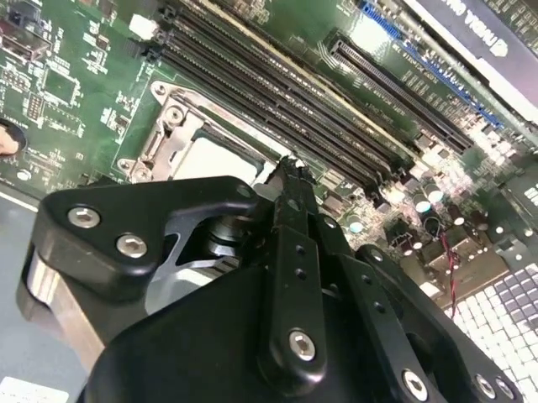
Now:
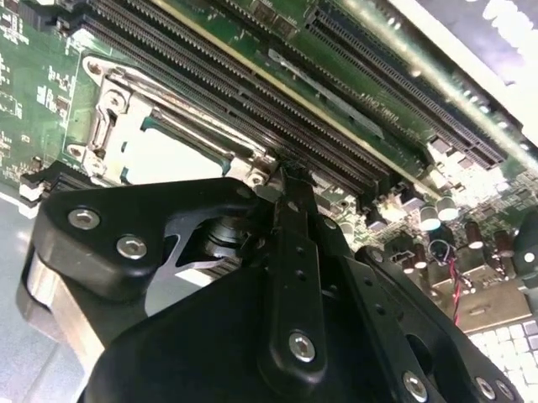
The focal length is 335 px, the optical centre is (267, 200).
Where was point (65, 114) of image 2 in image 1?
[122, 131]
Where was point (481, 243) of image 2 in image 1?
[462, 219]
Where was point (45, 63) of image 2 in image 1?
[117, 88]
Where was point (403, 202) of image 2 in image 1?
[403, 184]
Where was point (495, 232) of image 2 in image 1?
[471, 213]
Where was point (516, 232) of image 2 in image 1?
[487, 212]
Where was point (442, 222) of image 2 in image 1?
[431, 204]
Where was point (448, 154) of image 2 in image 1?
[430, 148]
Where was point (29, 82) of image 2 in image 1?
[97, 105]
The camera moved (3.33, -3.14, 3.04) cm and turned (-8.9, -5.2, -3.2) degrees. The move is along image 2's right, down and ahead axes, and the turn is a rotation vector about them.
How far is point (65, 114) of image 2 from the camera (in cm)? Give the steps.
Match in image 1: (122, 131)
Lens distortion: small
With the camera's turn undone = (122, 131) rotated by (8.9, 5.2, 3.2) degrees = (157, 71)
Parallax in x = 157 - 65 = 92 px
Pixels from centre = 157 - 267 = -110 px
Depth = (focal length · move right - pixels from centre · move ahead) / parallax = (335 · 3.33 - (-110) · 3.04) / 92 = (1115.55 - (-334.4)) / 92 = 1449.95 / 92 = 15.8 cm
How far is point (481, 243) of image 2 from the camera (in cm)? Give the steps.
Match in image 1: (462, 219)
Lens distortion: small
With the camera's turn undone = (462, 219) rotated by (8.9, 5.2, 3.2) degrees = (505, 179)
Parallax in y = 179 - 243 = -64 px
Pixels from centre = 179 - 200 = -21 px
Depth = (focal length · move down - pixels from centre · move ahead) / parallax = (335 · (-3.14) - (-21) · 3.04) / (-64) = (-1051.9 - (-63.84)) / (-64) = -988.06 / (-64) = 15.4 cm
